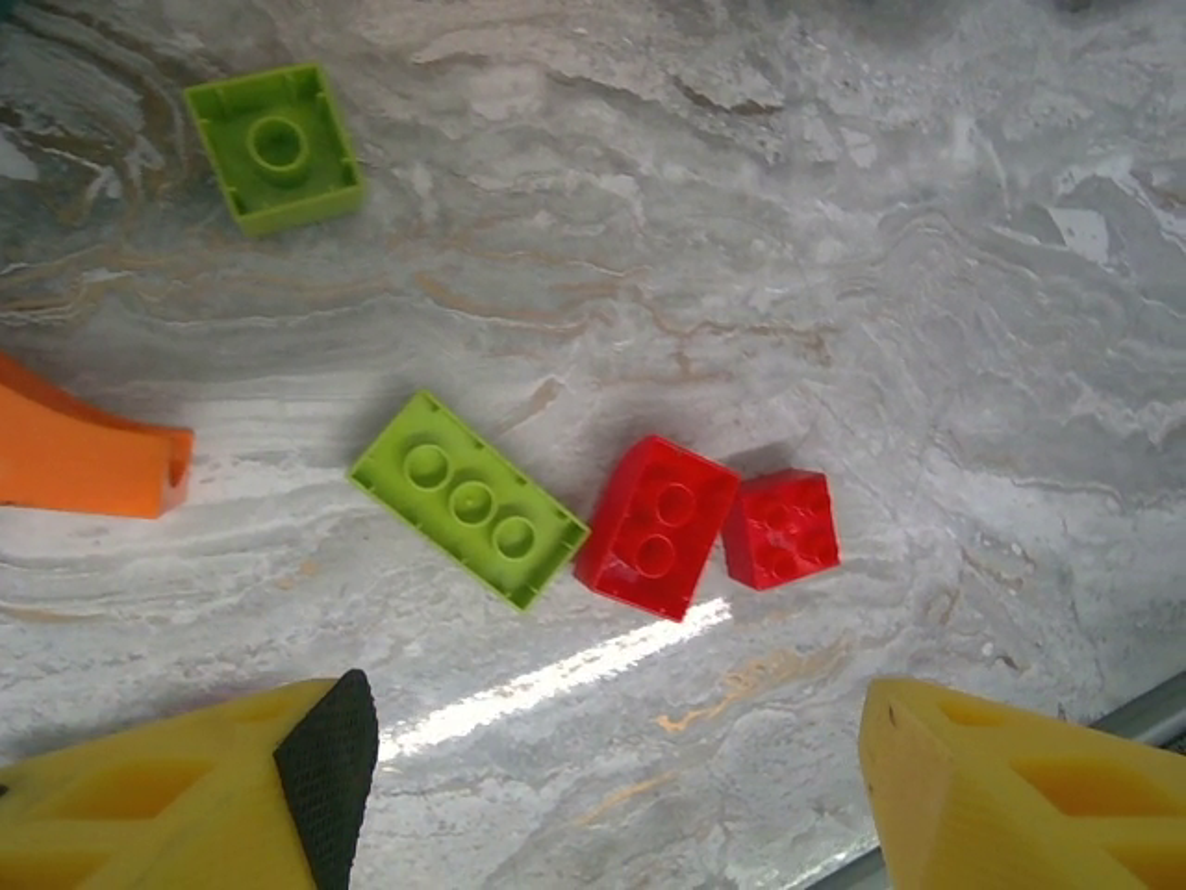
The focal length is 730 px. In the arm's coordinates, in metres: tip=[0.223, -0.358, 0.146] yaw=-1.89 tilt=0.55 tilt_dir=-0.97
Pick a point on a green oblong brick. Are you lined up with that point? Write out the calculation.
Green oblong brick: pixel (466, 497)
Where the gripper would land: (462, 564)
Error right in the image ≈ 0.001 m
Error up in the image ≈ 0.018 m
Image right, in the arm's axes = (cos(yaw), sin(yaw)) = (cos(-1.89), sin(-1.89)) = (-0.314, -0.949)
Image up, in the arm's axes = (-sin(yaw), cos(yaw)) = (0.949, -0.314)
Move = error right × image right + error up × image up = 0.001 × (-0.314, -0.949) + 0.018 × (0.949, -0.314) = (0.017, -0.007) m
Goal = tip + move = (0.223, -0.358) + (0.017, -0.007) = (0.240, -0.365) m
Length of the move = √(0.017² + (-0.007)²) = 0.018 m
Lined up (within 0.02 m)? 0.018 < 0.02, so yes
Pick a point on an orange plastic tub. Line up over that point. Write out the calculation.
Orange plastic tub: pixel (73, 455)
Where the gripper would land: (462, 564)
Error right in the image ≈ -0.088 m
Error up in the image ≈ 0.032 m
Image right, in the arm's axes = (cos(yaw), sin(yaw)) = (cos(-1.89), sin(-1.89)) = (-0.314, -0.949)
Image up, in the arm's axes = (-sin(yaw), cos(yaw)) = (0.949, -0.314)
Move = error right × image right + error up × image up = -0.088 × (-0.314, -0.949) + 0.032 × (0.949, -0.314) = (0.058, 0.073) m
Goal = tip + move = (0.223, -0.358) + (0.058, 0.073) = (0.281, -0.285) m
Length of the move = √(0.058² + 0.073²) = 0.093 m
Lined up already (within 0.02 m)? 0.093 ≥ 0.02, so no
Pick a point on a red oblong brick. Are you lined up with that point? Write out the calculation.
Red oblong brick: pixel (653, 527)
Where the gripper would land: (462, 564)
Error right in the image ≈ 0.053 m
Error up in the image ≈ 0.009 m
Image right, in the arm's axes = (cos(yaw), sin(yaw)) = (cos(-1.89), sin(-1.89)) = (-0.314, -0.949)
Image up, in the arm's axes = (-sin(yaw), cos(yaw)) = (0.949, -0.314)
Move = error right × image right + error up × image up = 0.053 × (-0.314, -0.949) + 0.009 × (0.949, -0.314) = (-0.008, -0.053) m
Goal = tip + move = (0.223, -0.358) + (-0.008, -0.053) = (0.215, -0.411) m
Length of the move = √((-0.008)² + (-0.053)²) = 0.054 m
Lined up (within 0.02 m)? 0.054 ≥ 0.02, so no
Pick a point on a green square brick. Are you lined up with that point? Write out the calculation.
Green square brick: pixel (275, 147)
Where the gripper would land: (462, 564)
Error right in the image ≈ -0.048 m
Error up in the image ≈ 0.106 m
Image right, in the arm's axes = (cos(yaw), sin(yaw)) = (cos(-1.89), sin(-1.89)) = (-0.314, -0.949)
Image up, in the arm's axes = (-sin(yaw), cos(yaw)) = (0.949, -0.314)
Move = error right × image right + error up × image up = -0.048 × (-0.314, -0.949) + 0.106 × (0.949, -0.314) = (0.116, 0.012) m
Goal = tip + move = (0.223, -0.358) + (0.116, 0.012) = (0.339, -0.346) m
Length of the move = √(0.116² + 0.012²) = 0.117 m
Lined up (within 0.02 m)? 0.117 ≥ 0.02, so no
